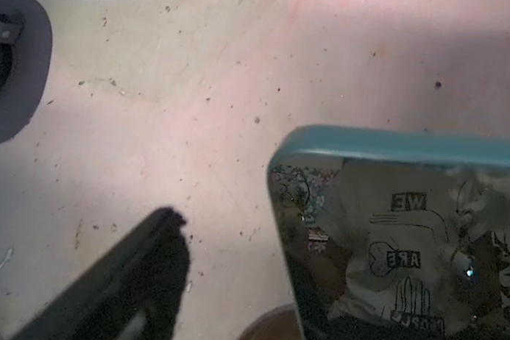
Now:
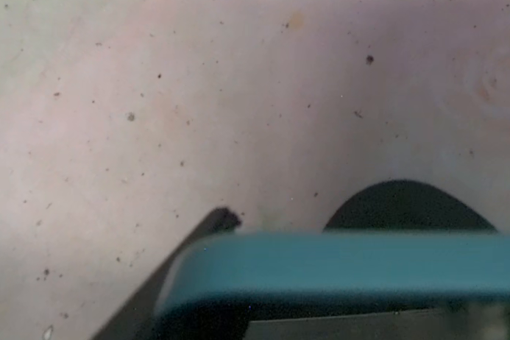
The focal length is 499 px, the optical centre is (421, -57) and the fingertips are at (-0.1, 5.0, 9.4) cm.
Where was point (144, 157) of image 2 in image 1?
[264, 152]
